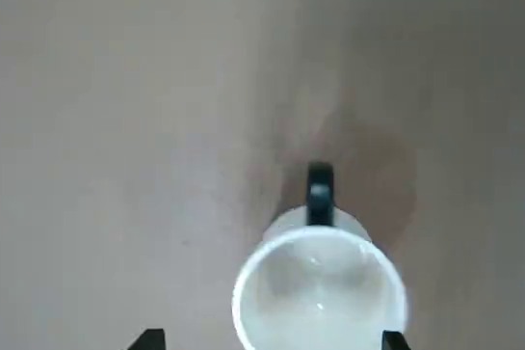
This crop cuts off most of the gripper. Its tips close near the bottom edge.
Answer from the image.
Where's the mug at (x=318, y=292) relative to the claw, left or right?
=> right
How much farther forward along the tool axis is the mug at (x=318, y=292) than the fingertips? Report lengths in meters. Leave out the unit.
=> 0.13
